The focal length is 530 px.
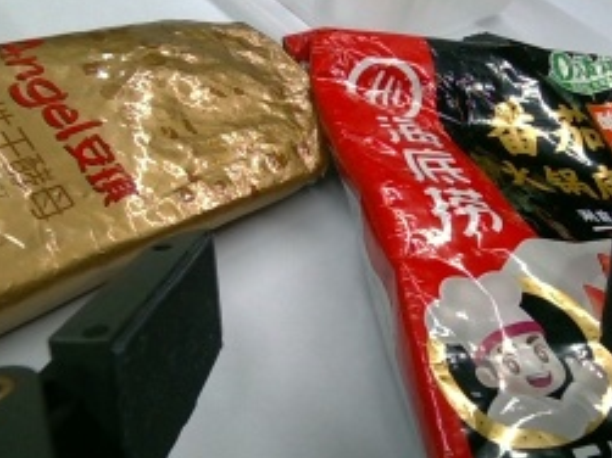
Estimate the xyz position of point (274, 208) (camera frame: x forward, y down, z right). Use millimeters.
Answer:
(173, -7, -10)

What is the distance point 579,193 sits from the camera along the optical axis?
0.550 feet

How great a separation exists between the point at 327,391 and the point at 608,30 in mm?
311

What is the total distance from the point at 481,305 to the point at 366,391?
41mm

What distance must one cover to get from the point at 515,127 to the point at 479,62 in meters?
0.029

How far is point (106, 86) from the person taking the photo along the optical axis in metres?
0.155

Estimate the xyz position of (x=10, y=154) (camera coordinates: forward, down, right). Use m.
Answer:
(0.135, -0.018, -0.070)

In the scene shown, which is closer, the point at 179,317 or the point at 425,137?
the point at 179,317

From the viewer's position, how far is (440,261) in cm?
12.3

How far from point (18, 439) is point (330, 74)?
5.84 inches

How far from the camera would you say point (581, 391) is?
102 millimetres

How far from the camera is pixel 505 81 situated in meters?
0.192

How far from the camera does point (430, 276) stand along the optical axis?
121 mm

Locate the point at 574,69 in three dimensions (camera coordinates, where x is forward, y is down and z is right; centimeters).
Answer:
(21.0, -6.7, 11.3)

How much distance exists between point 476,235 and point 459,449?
5.2 centimetres

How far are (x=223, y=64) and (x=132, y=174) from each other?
0.055 meters

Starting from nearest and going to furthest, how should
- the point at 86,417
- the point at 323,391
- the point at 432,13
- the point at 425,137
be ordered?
the point at 86,417 < the point at 323,391 < the point at 425,137 < the point at 432,13

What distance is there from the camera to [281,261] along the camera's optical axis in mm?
161

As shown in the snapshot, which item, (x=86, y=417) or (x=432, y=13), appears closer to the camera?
(x=86, y=417)

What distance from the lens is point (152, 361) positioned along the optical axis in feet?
0.233

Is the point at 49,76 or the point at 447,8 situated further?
the point at 447,8

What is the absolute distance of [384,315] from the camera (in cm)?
13.4

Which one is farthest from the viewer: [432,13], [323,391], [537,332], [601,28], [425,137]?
[601,28]
